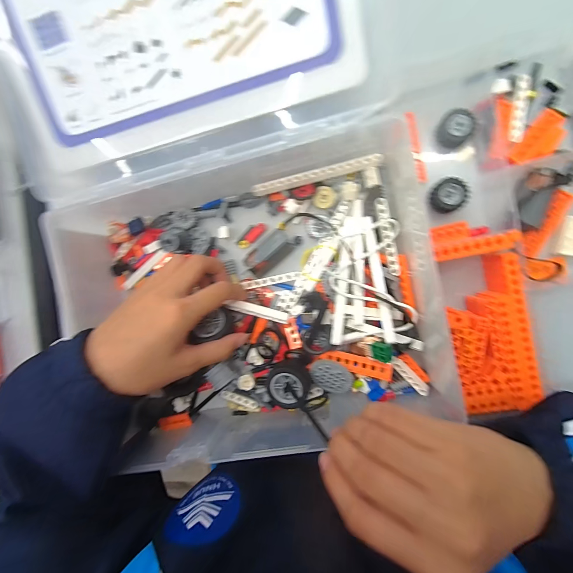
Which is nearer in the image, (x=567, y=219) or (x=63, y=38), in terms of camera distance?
(x=63, y=38)

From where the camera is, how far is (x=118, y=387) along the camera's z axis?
188 mm

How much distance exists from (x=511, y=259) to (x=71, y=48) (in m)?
0.379

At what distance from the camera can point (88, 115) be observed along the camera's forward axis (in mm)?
223

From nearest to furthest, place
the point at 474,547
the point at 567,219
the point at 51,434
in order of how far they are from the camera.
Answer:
the point at 474,547, the point at 51,434, the point at 567,219

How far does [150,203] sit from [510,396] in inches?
14.76

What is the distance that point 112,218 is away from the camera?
279mm

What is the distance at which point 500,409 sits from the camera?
0.235 meters

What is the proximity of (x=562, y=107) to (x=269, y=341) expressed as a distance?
13.02 inches

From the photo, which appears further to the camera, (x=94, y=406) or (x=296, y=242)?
(x=296, y=242)

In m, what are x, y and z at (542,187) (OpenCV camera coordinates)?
(0.209, -0.081, 0.228)

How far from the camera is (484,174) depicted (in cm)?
25.3

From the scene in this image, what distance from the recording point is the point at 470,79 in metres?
0.248

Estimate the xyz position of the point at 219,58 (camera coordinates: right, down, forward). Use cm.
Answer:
(-4.8, -16.6, 20.2)

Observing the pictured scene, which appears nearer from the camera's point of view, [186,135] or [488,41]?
[186,135]

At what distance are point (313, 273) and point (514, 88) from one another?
0.235 meters

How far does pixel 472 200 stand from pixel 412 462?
0.762ft

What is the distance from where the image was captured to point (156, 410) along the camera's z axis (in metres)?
0.306

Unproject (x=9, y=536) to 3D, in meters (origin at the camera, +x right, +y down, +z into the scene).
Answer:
(-0.230, 0.207, 0.231)

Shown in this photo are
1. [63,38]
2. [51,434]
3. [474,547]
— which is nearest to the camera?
[474,547]

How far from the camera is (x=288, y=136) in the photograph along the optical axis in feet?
0.684

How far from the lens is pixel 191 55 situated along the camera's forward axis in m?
0.203

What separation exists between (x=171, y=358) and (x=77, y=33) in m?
0.249
